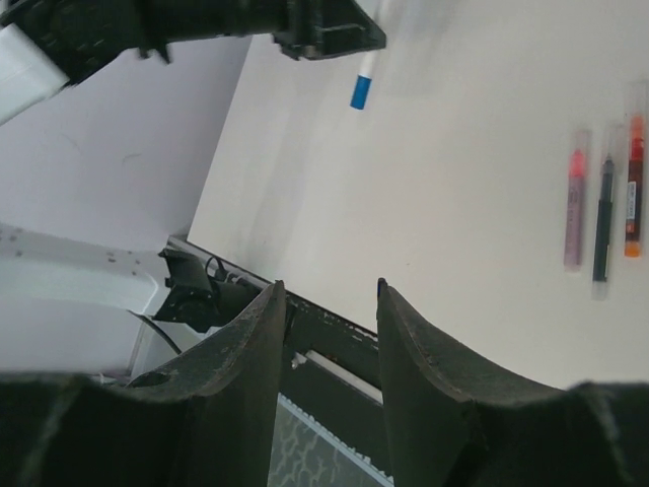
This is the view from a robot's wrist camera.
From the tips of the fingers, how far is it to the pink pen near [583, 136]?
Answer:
The fingertips are 0.330 m from the pink pen near [583, 136].
